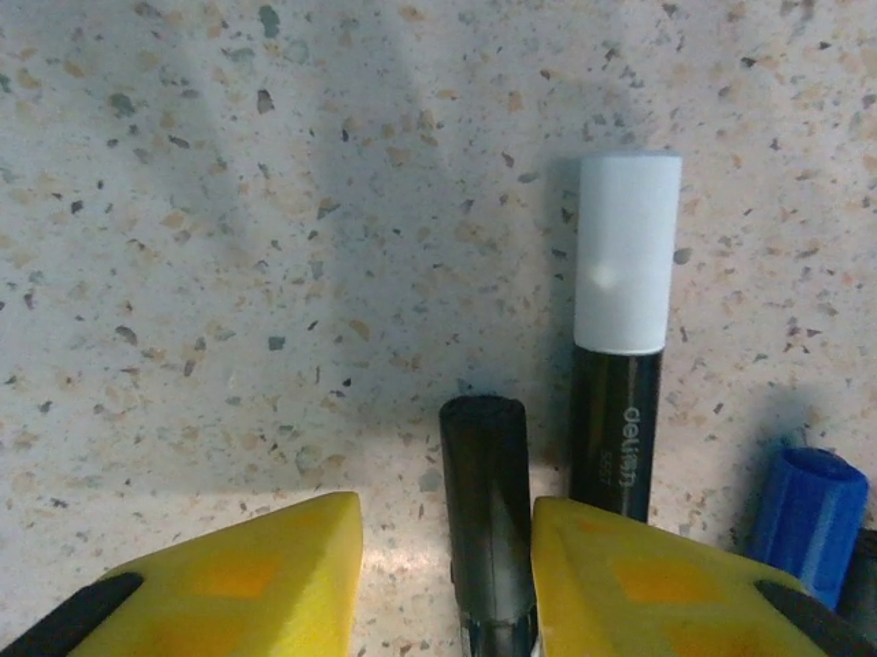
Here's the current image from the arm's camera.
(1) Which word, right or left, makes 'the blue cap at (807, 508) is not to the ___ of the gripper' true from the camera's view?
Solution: left
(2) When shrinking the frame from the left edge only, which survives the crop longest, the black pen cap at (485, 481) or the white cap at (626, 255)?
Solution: the white cap
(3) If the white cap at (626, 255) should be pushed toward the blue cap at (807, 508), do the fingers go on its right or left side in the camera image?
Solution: left
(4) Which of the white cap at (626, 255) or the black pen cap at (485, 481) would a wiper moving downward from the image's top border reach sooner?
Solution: the white cap
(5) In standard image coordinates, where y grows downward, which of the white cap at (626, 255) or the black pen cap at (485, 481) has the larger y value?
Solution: the black pen cap
